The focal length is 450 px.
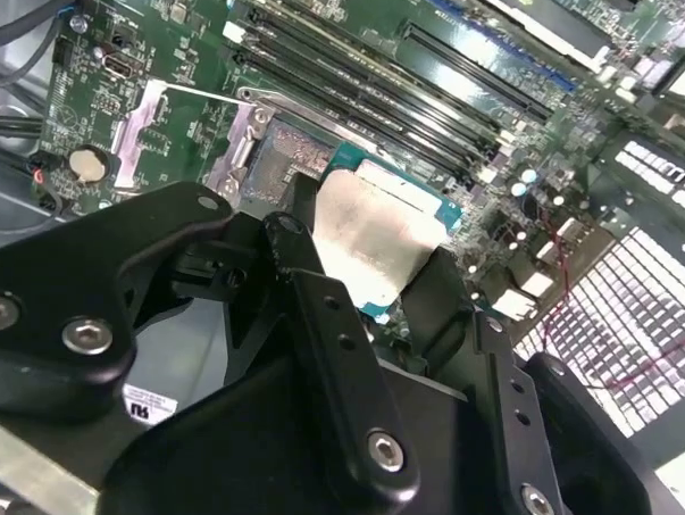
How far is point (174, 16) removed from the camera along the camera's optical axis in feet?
0.719

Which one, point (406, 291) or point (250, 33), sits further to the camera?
point (250, 33)

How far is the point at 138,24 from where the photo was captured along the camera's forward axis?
0.222 m

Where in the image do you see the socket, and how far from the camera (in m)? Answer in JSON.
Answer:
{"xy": [281, 156], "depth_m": 0.255}

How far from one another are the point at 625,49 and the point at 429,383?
0.735 feet

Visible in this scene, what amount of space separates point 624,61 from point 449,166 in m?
0.100

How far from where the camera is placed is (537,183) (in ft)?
0.872

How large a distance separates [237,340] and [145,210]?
3.5 cm

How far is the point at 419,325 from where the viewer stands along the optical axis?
5.63 inches

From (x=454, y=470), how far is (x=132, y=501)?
5.0 centimetres

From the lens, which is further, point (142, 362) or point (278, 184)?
point (278, 184)

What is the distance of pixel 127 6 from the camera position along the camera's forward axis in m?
0.218

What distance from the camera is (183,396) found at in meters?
0.225

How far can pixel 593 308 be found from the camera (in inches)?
9.45

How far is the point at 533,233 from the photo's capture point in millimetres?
283

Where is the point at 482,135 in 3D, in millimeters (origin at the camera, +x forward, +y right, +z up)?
(249, 78, 67)

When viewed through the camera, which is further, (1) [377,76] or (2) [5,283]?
(1) [377,76]

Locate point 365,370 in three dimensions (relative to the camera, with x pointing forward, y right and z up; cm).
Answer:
(7.5, 0.4, -1.9)
